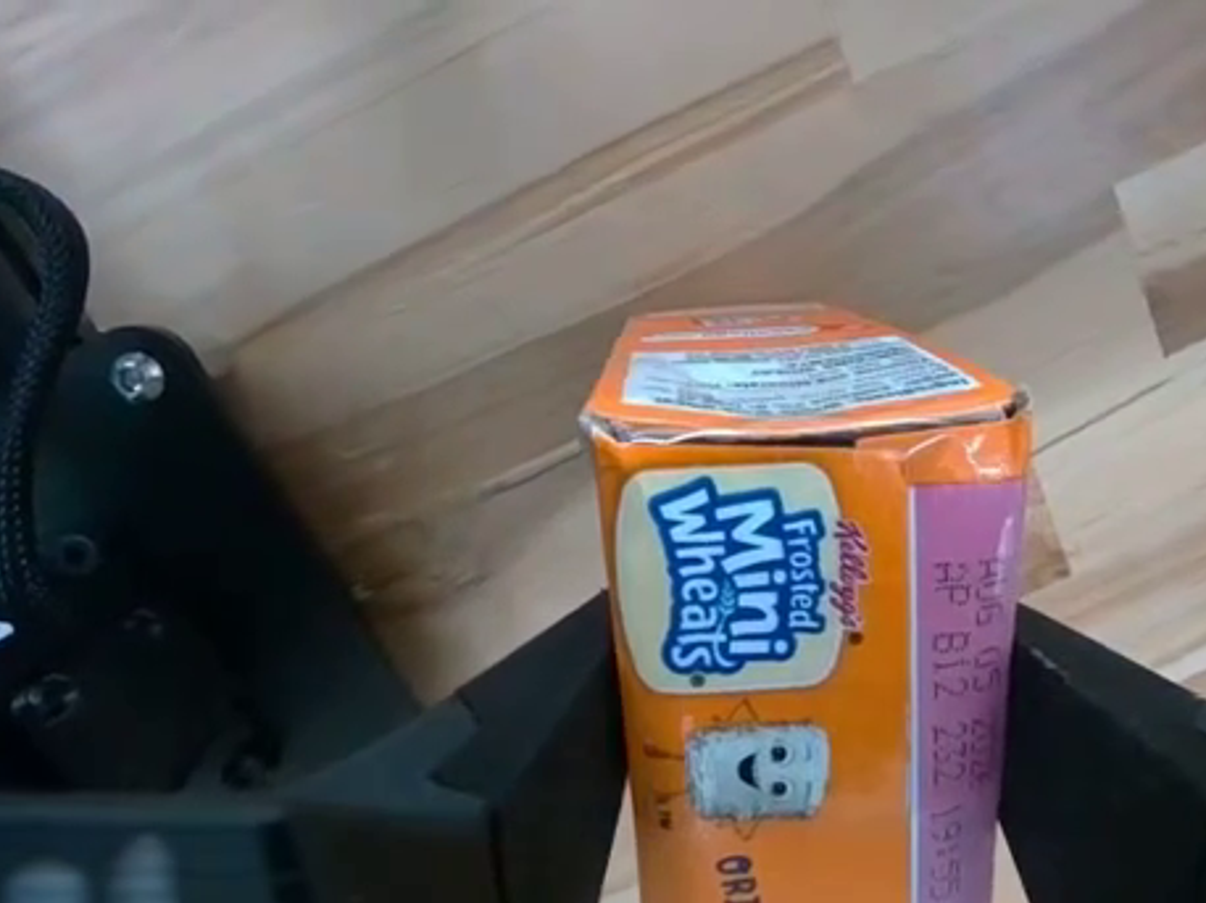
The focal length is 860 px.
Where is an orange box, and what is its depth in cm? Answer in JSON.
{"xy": [812, 448], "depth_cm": 7.4}
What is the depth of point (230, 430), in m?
0.171
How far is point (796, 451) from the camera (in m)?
0.074
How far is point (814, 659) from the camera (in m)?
0.080
